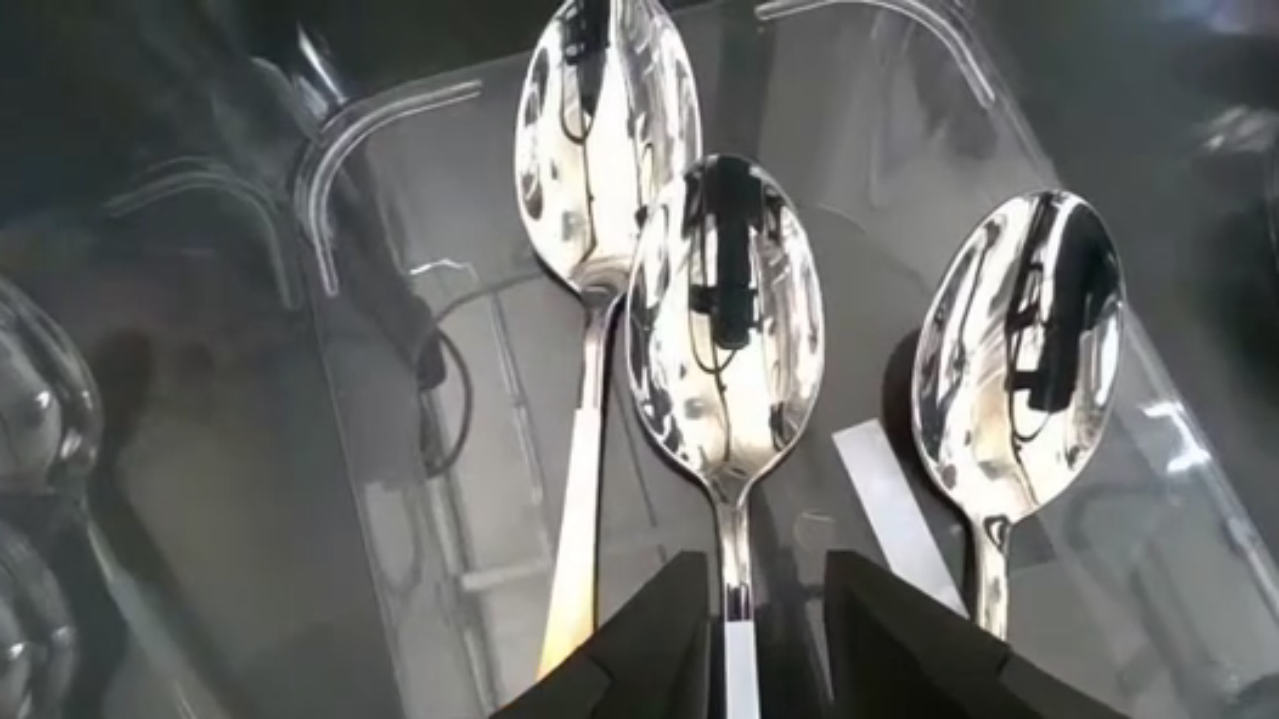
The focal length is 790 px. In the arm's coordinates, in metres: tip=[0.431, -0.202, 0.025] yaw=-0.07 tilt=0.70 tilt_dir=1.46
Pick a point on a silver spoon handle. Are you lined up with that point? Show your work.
Silver spoon handle: at (735, 550)
Spot straight below the gripper: (749, 603)
Gap right in the picture ≈ -0.003 m
Gap up in the picture ≈ 0.008 m
Picture right, in the arm's axes = (cos(yaw), sin(yaw)) = (cos(-0.07), sin(-0.07)) = (0.998, -0.070)
Picture up, in the arm's axes = (-sin(yaw), cos(yaw)) = (0.070, 0.998)
Move = gap right · picture right + gap up · picture up = -0.003 · (0.998, -0.070) + 0.008 · (0.070, 0.998) = (-0.002, 0.008) m
Target = tip + move = (0.431, -0.202) + (-0.002, 0.008) = (0.429, -0.194) m
Length of the move = √((-0.002)² + 0.008²) = 0.008 m
Lined up (within 0.02 m)? 0.008 < 0.02, so yes
